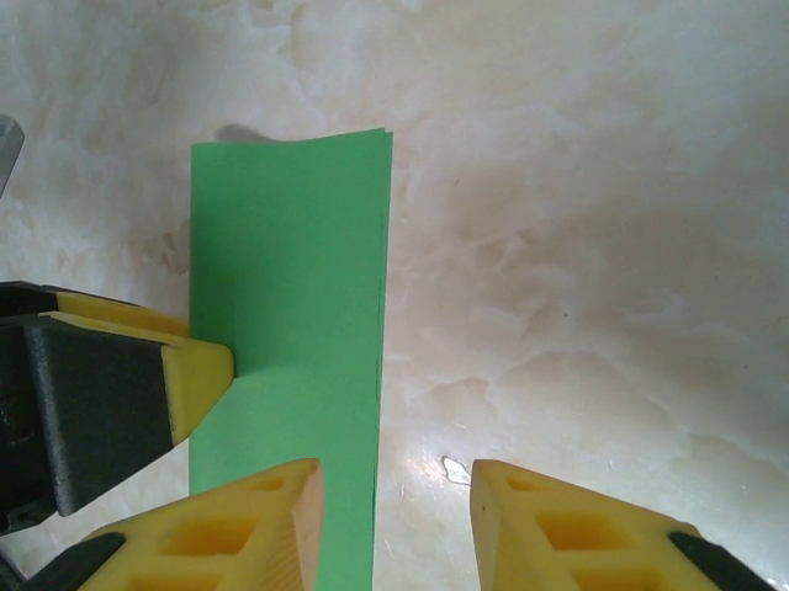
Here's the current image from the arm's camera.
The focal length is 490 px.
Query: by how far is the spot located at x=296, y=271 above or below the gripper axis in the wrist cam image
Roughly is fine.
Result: Up 2 millimetres
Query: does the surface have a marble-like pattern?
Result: yes, it does
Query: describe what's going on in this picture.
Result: a piece of green paper, folded or stacked, lies on a pale, marbled surface. a black and yellow gripper reaches in from the left and touches the paper, while two yellow fingers show at the bottom. the rest of the surface on the right is mostly bare, with a shiny bit of glare.
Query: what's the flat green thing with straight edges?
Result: it looks like folded or stacked green paper.
